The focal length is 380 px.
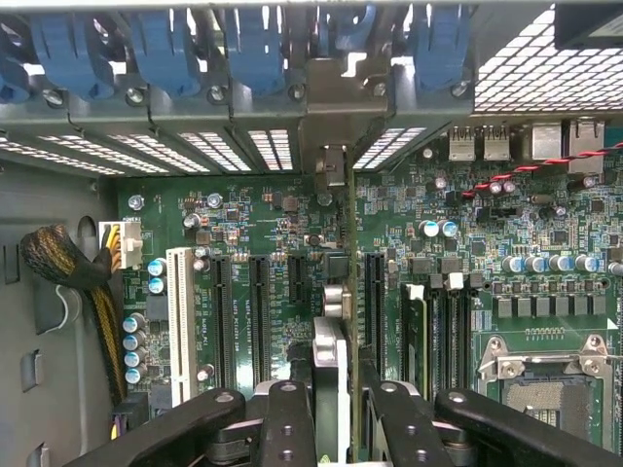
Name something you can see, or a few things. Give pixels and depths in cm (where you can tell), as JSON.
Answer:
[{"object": "gpu", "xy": [331, 322]}, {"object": "green motherboard", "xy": [545, 224], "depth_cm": 20.9}]

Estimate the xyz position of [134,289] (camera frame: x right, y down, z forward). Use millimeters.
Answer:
(-95, 28, 206)

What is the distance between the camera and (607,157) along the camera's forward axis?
8.21 inches

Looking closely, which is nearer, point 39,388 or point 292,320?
point 39,388

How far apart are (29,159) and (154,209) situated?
0.243ft

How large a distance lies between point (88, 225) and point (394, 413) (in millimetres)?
172

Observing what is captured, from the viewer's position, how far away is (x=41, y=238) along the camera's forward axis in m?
0.14

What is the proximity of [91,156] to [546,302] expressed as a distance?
0.744ft

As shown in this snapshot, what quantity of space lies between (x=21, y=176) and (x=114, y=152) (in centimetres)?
4.1

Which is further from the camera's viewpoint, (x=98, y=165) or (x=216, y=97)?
(x=98, y=165)

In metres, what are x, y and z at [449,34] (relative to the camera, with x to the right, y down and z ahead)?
(0.030, -0.044, 0.081)

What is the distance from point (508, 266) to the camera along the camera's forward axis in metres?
0.20

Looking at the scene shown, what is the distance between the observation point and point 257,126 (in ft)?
0.36

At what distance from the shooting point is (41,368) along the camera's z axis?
0.501 feet

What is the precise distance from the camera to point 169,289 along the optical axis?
194 millimetres

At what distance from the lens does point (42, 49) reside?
3.18 inches

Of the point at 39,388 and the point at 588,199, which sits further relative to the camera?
the point at 588,199

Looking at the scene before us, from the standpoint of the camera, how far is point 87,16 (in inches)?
3.19
